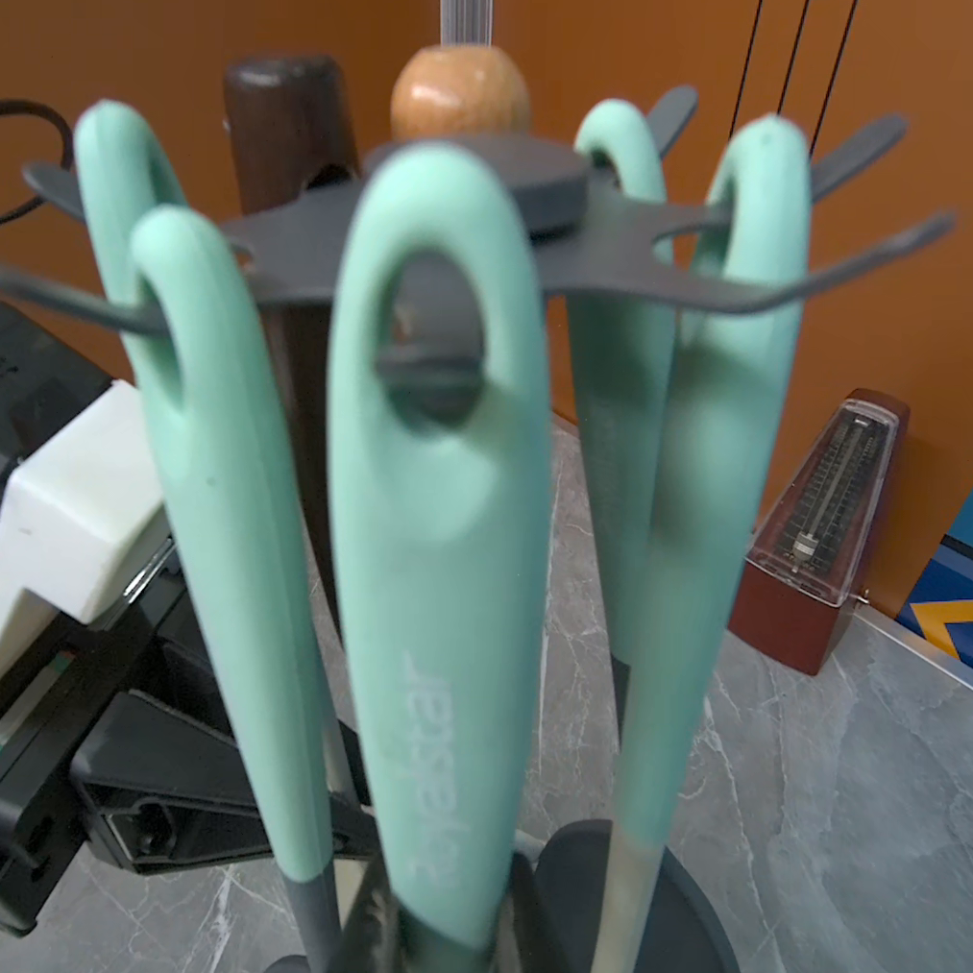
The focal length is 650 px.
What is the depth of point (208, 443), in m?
0.066
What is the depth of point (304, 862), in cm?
11.7
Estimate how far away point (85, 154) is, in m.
0.072
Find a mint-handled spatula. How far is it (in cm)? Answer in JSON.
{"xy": [159, 247], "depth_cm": 5.8}
